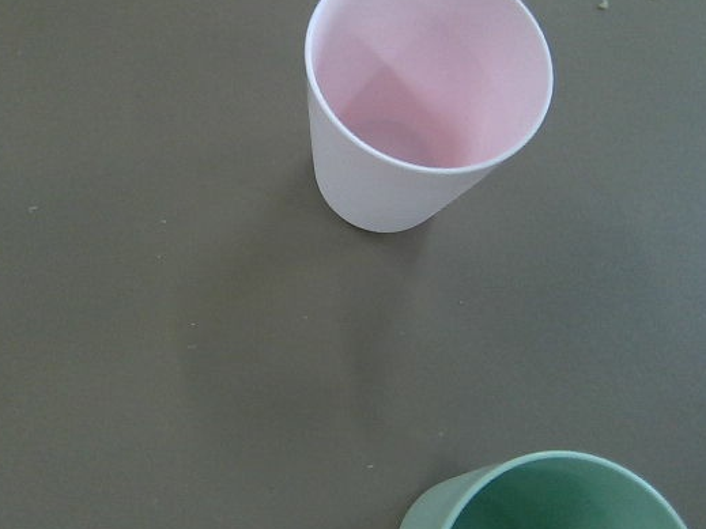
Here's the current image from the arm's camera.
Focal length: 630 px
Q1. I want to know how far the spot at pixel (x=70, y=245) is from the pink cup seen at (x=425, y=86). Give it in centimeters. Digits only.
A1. 15.3

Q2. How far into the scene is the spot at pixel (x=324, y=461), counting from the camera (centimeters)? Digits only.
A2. 23.3

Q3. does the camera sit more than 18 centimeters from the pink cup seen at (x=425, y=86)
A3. Yes.

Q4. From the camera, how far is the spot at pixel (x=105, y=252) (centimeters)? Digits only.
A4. 24.4

